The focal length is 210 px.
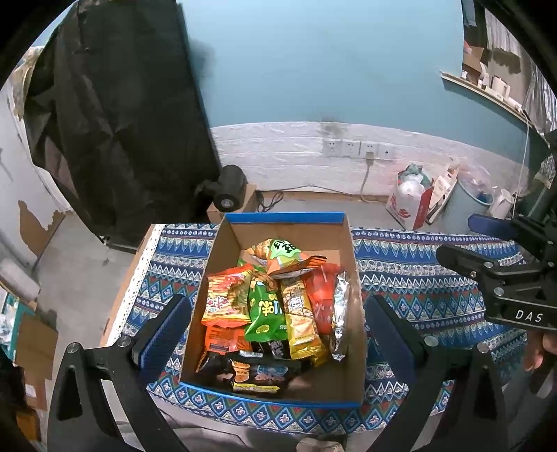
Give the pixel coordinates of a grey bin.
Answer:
(470, 202)

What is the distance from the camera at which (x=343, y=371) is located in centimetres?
28.0

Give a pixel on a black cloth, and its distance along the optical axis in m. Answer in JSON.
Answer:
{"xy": [115, 139], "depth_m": 0.399}

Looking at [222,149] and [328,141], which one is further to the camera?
[222,149]

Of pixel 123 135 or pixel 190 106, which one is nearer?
pixel 123 135

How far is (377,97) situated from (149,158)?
0.853 m

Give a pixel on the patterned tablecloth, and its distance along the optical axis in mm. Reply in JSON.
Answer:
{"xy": [411, 278], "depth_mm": 375}

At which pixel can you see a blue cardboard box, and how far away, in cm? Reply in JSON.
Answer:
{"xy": [284, 217], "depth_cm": 38.0}

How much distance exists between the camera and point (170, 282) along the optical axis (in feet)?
1.432

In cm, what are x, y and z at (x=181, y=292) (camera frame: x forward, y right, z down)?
(42.1, -20.8, 12.7)

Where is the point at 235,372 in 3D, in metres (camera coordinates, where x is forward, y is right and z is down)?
(0.222, -0.052, 0.172)

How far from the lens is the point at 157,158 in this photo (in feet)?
1.874

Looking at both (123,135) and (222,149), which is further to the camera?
(222,149)

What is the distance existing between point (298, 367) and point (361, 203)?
96.1 centimetres

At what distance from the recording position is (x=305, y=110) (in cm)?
75.9

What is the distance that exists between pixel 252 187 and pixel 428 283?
883mm

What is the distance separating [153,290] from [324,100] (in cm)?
86.3

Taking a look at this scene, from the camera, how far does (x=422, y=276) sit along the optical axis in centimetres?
37.6

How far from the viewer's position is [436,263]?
388mm

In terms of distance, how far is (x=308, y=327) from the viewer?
26.4cm

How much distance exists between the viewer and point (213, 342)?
26.8 cm
